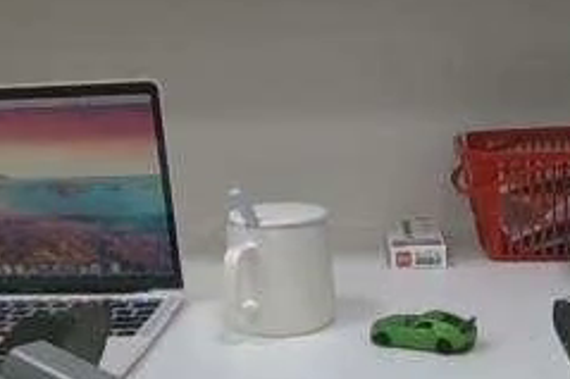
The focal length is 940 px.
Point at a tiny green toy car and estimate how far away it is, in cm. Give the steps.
Pixel: (447, 334)
Edge pixels: (373, 324), (475, 336)
Size in pixels = √((475 - 373)² + (336 - 324)²) = 103 px
Real size ≈ 8.1 cm
Distance from the camera = focal length × real size / size in pixels = 940 × 8.1 / 103 = 73.9 cm
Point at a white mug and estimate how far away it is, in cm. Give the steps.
Pixel: (282, 294)
Edge pixels: (280, 203), (280, 334)
Size in pixels = 334 - 203 = 131 px
Real size ≈ 10.8 cm
Distance from the camera = focal length × real size / size in pixels = 940 × 10.8 / 131 = 77.5 cm
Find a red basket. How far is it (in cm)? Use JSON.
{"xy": [521, 175], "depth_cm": 92.5}
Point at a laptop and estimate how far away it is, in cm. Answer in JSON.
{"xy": [17, 199], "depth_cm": 85.9}
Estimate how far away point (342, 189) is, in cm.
113.3
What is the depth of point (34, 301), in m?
0.858
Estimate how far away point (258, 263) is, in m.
0.760
